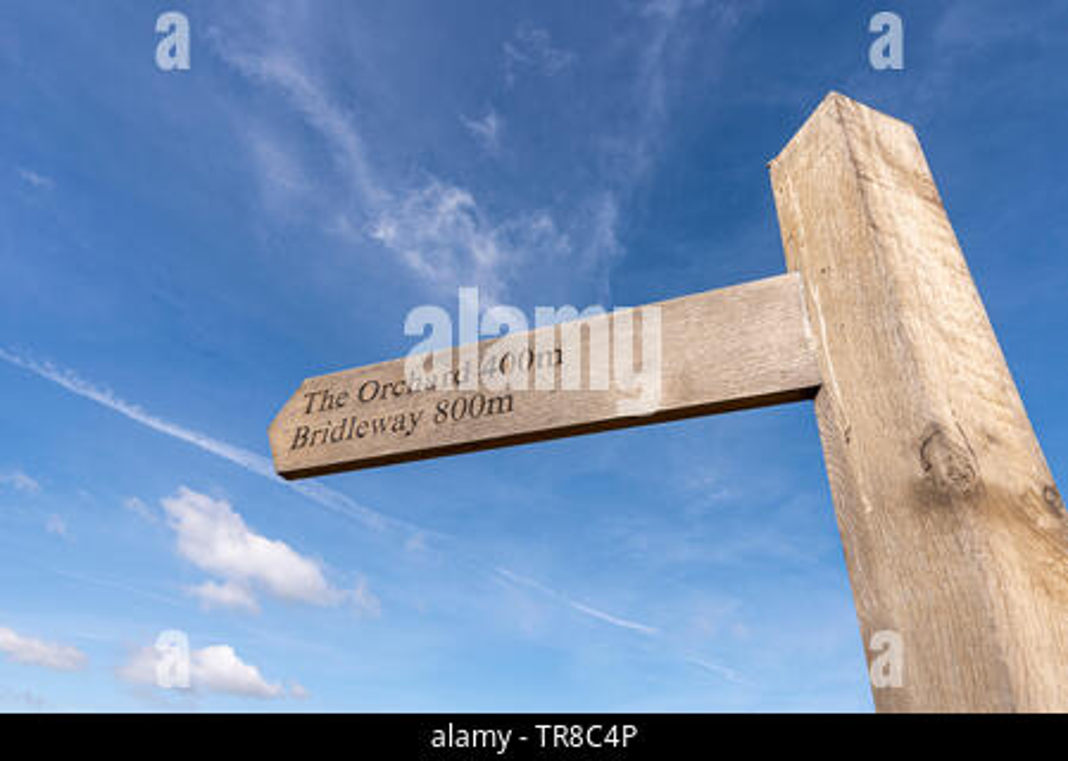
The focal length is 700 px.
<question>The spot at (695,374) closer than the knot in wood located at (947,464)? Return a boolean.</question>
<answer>false</answer>
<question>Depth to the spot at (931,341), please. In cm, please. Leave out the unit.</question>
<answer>44.8</answer>
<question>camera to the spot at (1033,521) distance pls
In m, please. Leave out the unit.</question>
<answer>0.400</answer>
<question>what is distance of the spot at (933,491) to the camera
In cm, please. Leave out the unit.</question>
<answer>40.7</answer>
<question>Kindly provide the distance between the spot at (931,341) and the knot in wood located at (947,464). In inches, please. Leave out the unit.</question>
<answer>3.4</answer>
